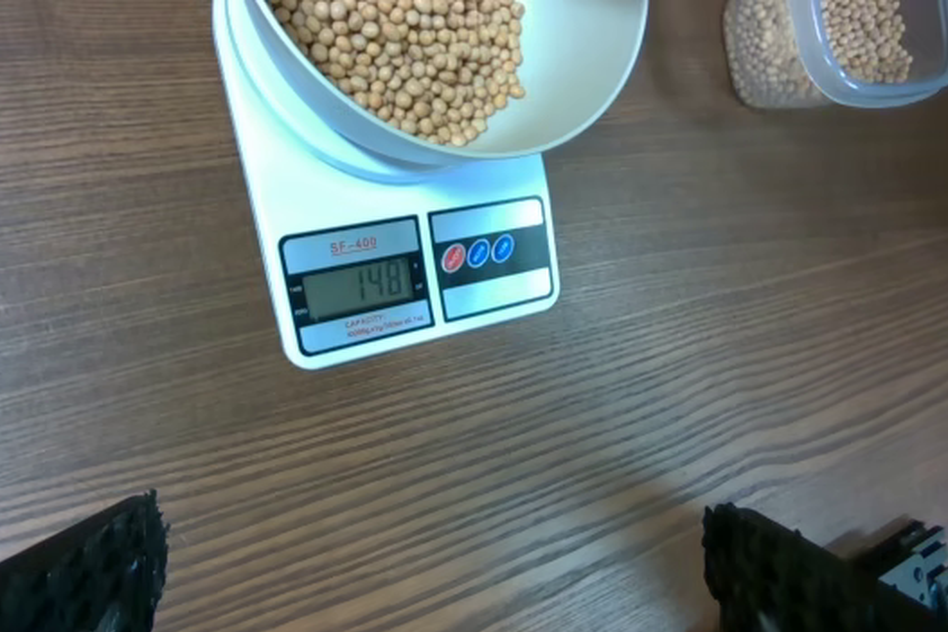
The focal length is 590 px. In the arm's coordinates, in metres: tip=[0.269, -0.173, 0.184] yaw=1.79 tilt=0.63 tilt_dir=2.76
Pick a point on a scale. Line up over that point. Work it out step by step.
Scale: at (409, 245)
Where the gripper would land: (286, 415)
Gap right in the picture ≈ 0.053 m
Gap up in the picture ≈ 0.082 m
Picture right, in the arm's axes = (cos(yaw), sin(yaw)) = (cos(1.79), sin(1.79)) = (-0.217, 0.976)
Picture up, in the arm's axes = (-sin(yaw), cos(yaw)) = (-0.976, -0.217)
Move = gap right × picture right + gap up × picture up = 0.053 × (-0.217, 0.976) + 0.082 × (-0.976, -0.217) = (-0.092, 0.034) m
New position = tip + move = (0.269, -0.173) + (-0.092, 0.034) = (0.177, -0.139) m
Length of the move = √((-0.092)² + 0.034²) = 0.098 m
Lined up to begin with (within 0.02 m)? 0.098 ≥ 0.02, so no
